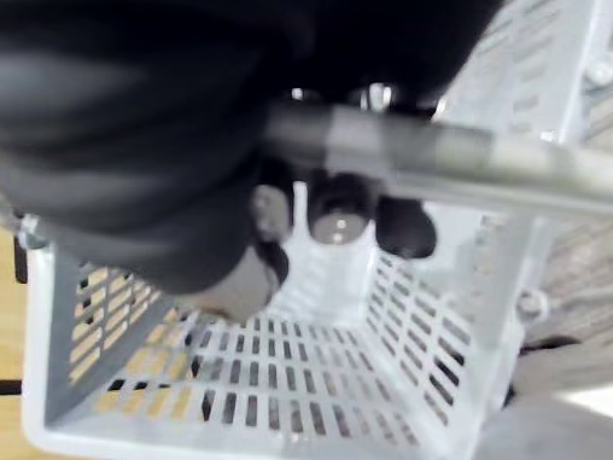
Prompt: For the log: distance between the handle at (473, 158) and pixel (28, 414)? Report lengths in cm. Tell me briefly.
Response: My estimate is 24.7 cm.

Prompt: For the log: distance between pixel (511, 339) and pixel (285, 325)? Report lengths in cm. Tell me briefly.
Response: My estimate is 23.6 cm.

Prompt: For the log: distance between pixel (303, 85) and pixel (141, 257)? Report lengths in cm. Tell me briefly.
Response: My estimate is 5.0 cm.

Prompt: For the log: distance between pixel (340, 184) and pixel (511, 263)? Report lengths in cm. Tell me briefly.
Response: My estimate is 14.5 cm.

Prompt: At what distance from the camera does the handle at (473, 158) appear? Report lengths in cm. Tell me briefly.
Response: The depth is 7.9 cm.

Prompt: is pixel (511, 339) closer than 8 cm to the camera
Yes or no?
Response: No.

